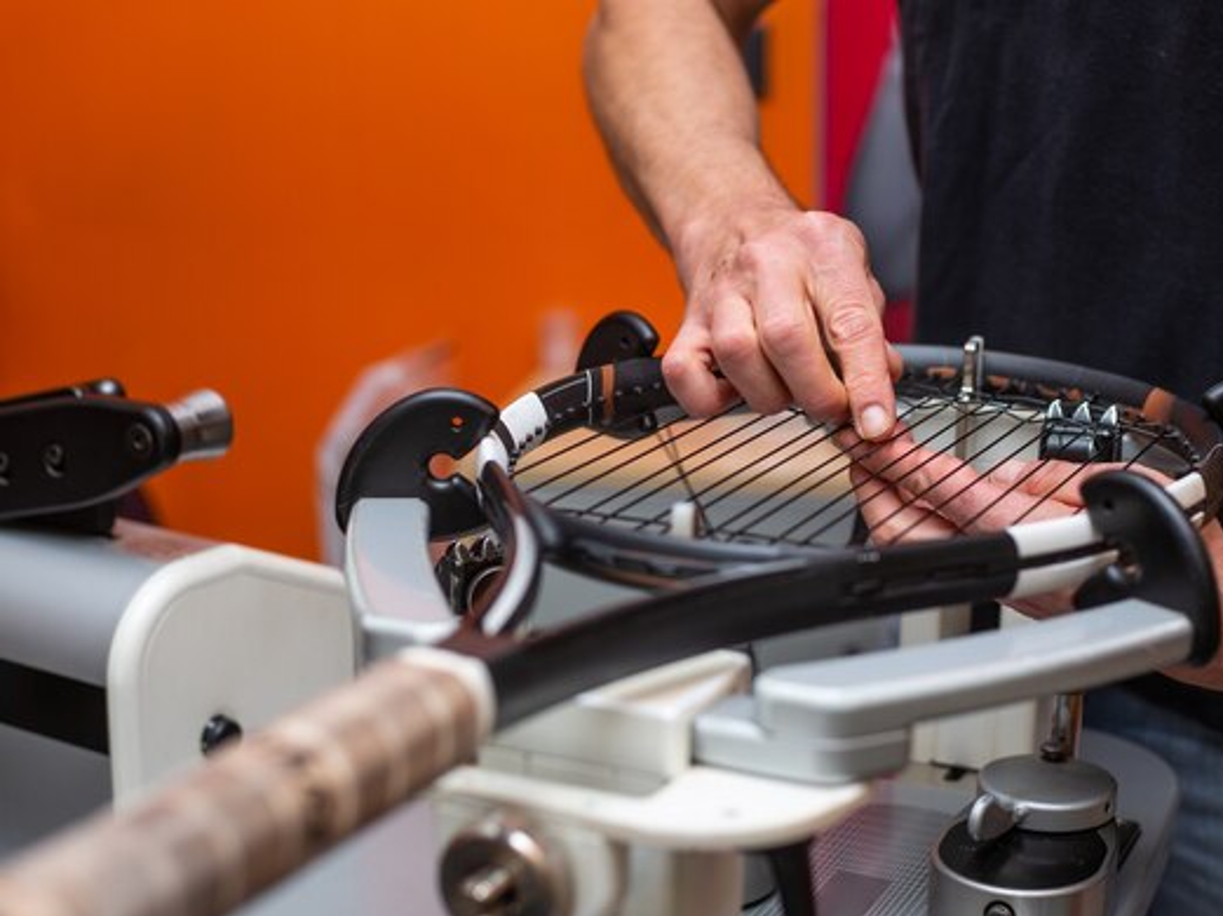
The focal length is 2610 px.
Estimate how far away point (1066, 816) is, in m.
1.056
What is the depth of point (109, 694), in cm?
113.0
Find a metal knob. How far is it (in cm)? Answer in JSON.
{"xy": [503, 884], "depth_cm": 82.9}
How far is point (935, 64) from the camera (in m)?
1.391
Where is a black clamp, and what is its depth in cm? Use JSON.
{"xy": [416, 454], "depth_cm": 99.7}
